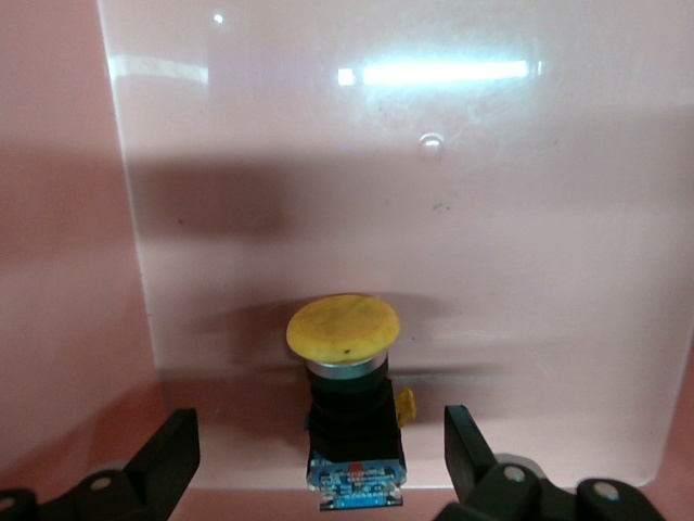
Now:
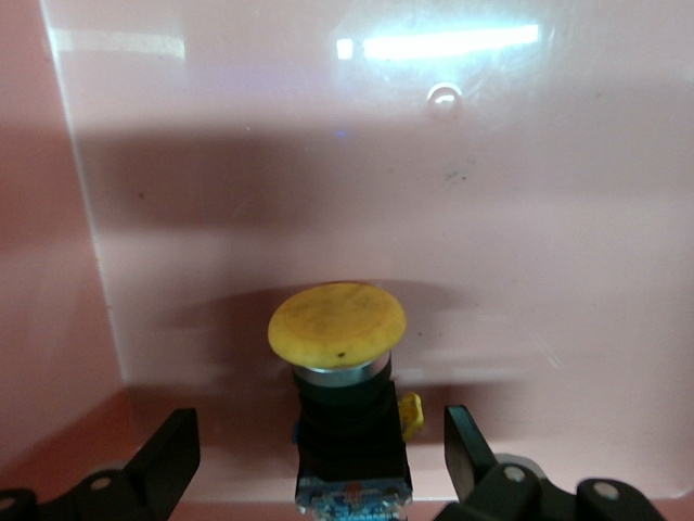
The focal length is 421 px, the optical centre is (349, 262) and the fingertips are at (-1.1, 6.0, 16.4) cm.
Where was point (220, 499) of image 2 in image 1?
[239, 485]
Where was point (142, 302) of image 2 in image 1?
[178, 310]
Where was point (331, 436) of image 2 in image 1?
[339, 421]
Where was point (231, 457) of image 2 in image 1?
[250, 445]
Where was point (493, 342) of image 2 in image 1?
[475, 345]
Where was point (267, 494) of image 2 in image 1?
[281, 480]
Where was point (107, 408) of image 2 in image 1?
[142, 400]
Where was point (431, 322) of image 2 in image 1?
[422, 328]
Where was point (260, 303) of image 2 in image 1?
[278, 311]
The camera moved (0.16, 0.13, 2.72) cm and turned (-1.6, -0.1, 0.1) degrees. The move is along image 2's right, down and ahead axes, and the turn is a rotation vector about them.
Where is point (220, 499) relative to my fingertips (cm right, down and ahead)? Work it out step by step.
Same point in image 1: (239, 485)
Lens distortion: small
Corrected for the turn = (239, 485) rotated by (1.6, 0.1, -0.1) degrees = (242, 470)
Shift in y = 470 − 499 = -29 px
Pixels from centre = 470 − 262 = 208 px
Depth = (focal length × move down − pixels from centre × move ahead) ÷ shift = (421 × 0.13 − 208 × 2.72) ÷ (-29) = (54.73 − 565.76) ÷ (-29) = -511.03 ÷ (-29) = 17.6 cm
Right of the camera = (x − centre x) × depth ÷ focal length = (220 − 349) × 17.6 ÷ 421 = -5.4 cm
Down from the camera = (y − centre y) × depth ÷ focal length = (499 − 262) × 17.6 ÷ 421 = 9.9 cm
Offset = (right, down, depth) − fingertips = (-5.4, 9.9, 17.6) − (-1.1, 6.0, 16.4) = (-4.3, 3.9, 1.2) cm
Would the fingertips close on that exact spot? no
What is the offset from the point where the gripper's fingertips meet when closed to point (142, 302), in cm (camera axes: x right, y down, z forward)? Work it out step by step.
Same point in image 1: (178, 310)
Lens distortion: small
Corrected for the turn = (178, 310) rotated by (1.6, 0.1, -0.1) degrees = (179, 298)
Shift in x = 179 − 142 = 37 px
Pixels from centre = 179 − 349 = -170 px
Depth = (focal length × move right − pixels from centre × move ahead) ÷ shift = (421 × 0.16 − (-170) × 2.72) ÷ 37 = (67.36 − (-462.4)) ÷ 37 = 529.76 ÷ 37 = 14.3 cm
Right of the camera = (x − centre x) × depth ÷ focal length = (142 − 349) × 14.3 ÷ 421 = -7.0 cm
Down from the camera = (y − centre y) × depth ÷ focal length = (302 − 262) × 14.3 ÷ 421 = 1.4 cm
Offset = (right, down, depth) − fingertips = (-7.0, 1.4, 14.3) − (-1.1, 6.0, 16.4) = (-5.9, -4.6, -2.1) cm
Would the fingertips close on that exact spot? no
